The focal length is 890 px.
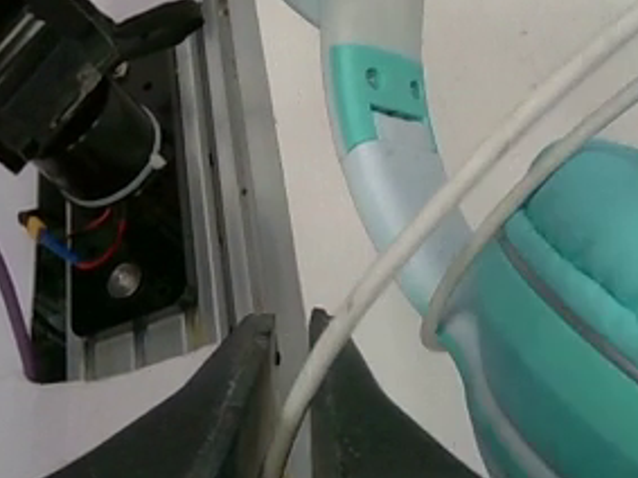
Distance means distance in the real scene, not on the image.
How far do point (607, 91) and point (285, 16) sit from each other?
197mm

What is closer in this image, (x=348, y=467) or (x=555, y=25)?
(x=348, y=467)

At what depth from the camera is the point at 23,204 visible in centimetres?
53.0

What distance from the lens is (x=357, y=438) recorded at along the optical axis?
9.2 cm

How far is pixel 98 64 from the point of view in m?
0.406

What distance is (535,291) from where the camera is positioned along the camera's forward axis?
0.134 m

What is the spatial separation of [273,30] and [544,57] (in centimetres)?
16.3

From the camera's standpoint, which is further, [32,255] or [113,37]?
[32,255]

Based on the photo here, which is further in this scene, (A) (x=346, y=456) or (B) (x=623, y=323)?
(B) (x=623, y=323)

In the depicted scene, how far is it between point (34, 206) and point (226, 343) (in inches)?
16.86

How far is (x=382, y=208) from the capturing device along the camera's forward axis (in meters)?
0.172

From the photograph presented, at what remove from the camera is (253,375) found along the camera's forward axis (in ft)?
0.395

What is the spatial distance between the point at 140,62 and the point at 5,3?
16.5 centimetres

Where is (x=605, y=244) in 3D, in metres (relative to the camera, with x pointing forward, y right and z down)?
(0.125, 0.041, 0.001)

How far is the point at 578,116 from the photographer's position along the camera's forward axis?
407mm

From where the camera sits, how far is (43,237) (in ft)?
1.569

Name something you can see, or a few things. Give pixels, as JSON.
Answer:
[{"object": "thin whitish cable", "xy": [580, 66]}]

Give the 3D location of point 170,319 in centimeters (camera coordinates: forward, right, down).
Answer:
(45.0, -7.5, 4.1)
